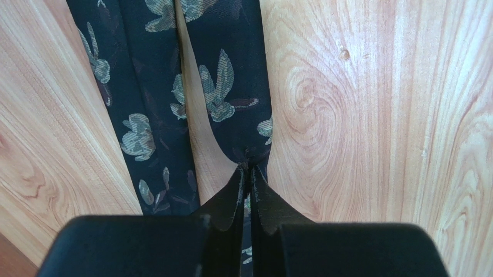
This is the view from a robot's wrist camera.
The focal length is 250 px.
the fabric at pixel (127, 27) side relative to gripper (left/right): left
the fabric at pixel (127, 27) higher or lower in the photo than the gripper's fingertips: higher
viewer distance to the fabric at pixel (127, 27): 110 millimetres
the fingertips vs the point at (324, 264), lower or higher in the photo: higher
